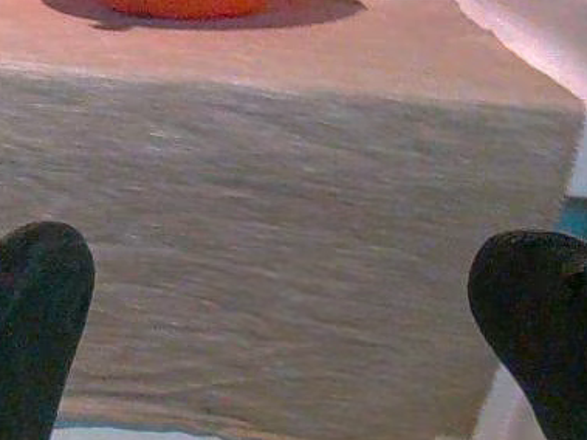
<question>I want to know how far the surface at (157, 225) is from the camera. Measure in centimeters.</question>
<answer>25.9 centimeters</answer>
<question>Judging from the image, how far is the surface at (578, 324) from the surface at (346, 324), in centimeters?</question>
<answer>20.7 centimeters</answer>
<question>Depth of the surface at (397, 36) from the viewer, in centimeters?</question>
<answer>32.5 centimeters</answer>
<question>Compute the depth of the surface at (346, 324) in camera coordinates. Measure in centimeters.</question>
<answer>28.4 centimeters</answer>
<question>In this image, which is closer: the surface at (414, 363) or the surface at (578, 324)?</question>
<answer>The surface at (578, 324)</answer>
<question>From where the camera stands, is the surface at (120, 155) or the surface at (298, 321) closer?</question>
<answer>The surface at (120, 155)</answer>
